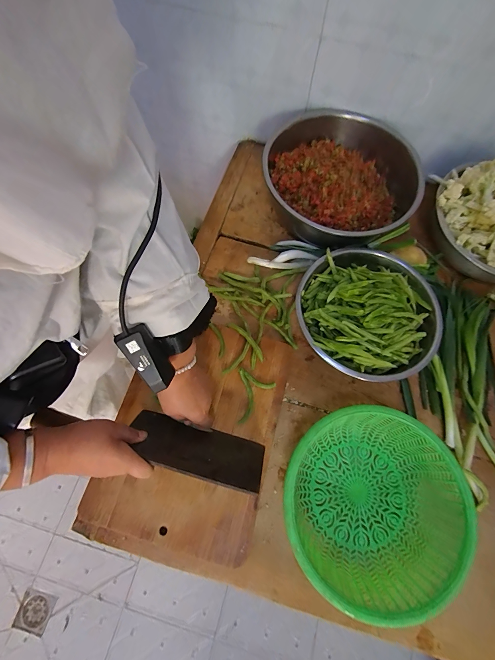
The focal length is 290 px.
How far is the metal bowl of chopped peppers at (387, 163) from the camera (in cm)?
55.6
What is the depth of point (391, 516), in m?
0.353
